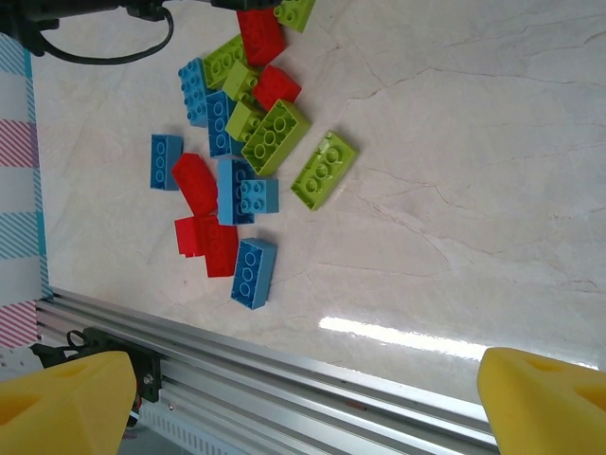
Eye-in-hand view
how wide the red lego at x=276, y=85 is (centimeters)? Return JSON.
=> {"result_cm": 3.4}
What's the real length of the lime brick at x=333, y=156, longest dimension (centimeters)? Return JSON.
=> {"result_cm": 6.4}
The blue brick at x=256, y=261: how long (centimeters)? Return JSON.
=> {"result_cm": 6.8}
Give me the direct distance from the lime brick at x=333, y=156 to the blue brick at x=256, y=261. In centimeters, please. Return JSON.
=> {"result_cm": 12.3}
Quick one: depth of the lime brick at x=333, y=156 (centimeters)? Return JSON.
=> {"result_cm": 31.5}
